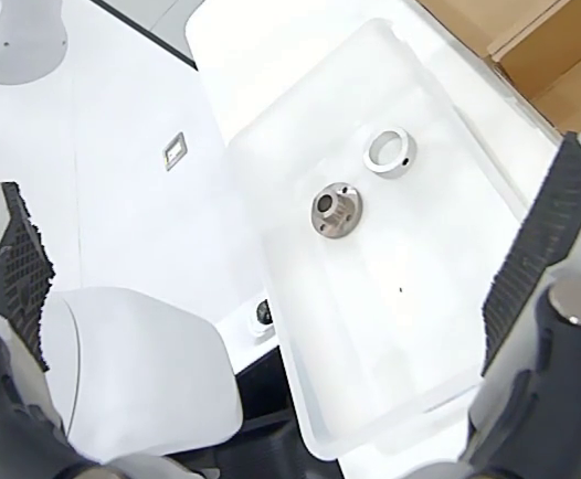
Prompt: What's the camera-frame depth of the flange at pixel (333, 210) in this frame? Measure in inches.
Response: 19.9 in

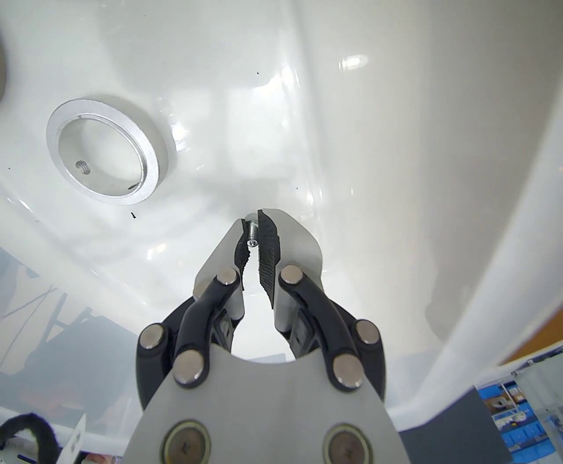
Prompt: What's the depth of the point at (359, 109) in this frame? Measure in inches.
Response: 3.8 in

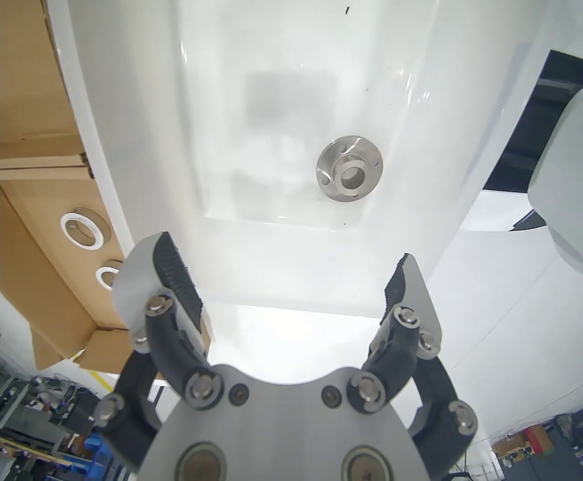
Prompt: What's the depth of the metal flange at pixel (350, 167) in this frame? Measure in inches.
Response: 7.1 in

